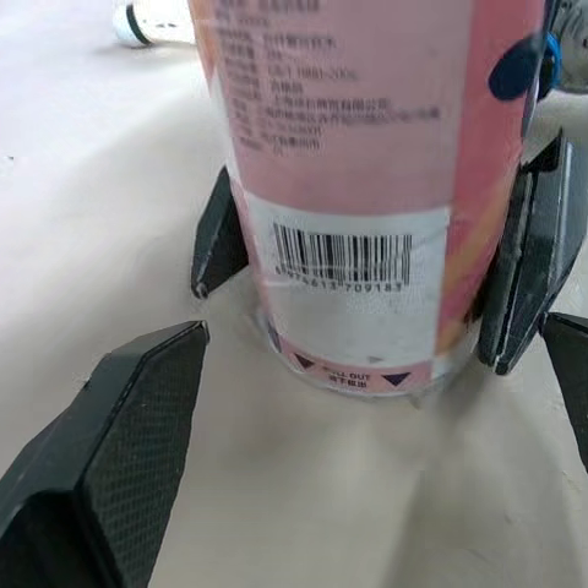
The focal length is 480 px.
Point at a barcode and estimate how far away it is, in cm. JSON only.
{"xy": [339, 257], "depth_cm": 8.6}
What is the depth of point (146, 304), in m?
0.141
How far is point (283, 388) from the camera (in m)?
0.118
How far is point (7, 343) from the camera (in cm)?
13.1
